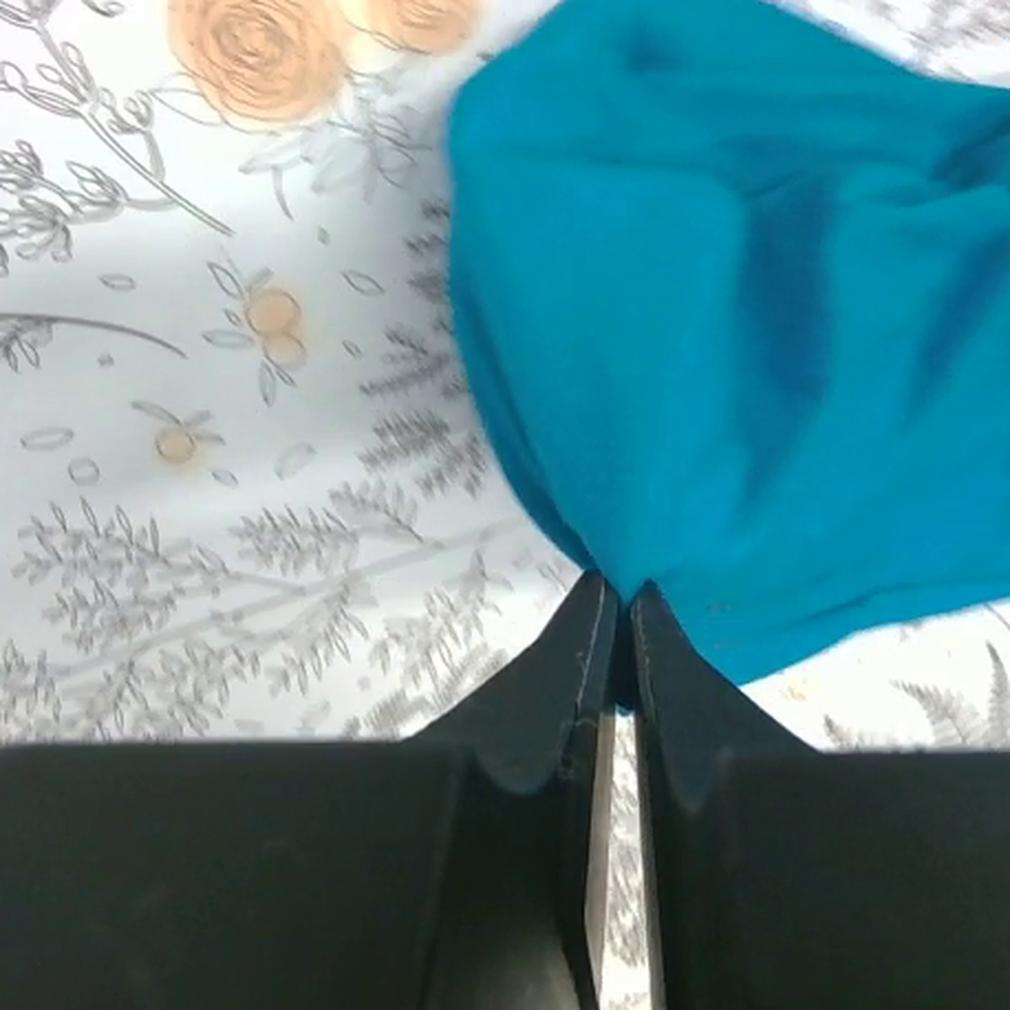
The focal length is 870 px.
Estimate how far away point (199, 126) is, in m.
0.207
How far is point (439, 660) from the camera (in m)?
0.260
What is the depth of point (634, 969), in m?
0.069
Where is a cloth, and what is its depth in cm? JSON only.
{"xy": [847, 342], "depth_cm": 20.1}
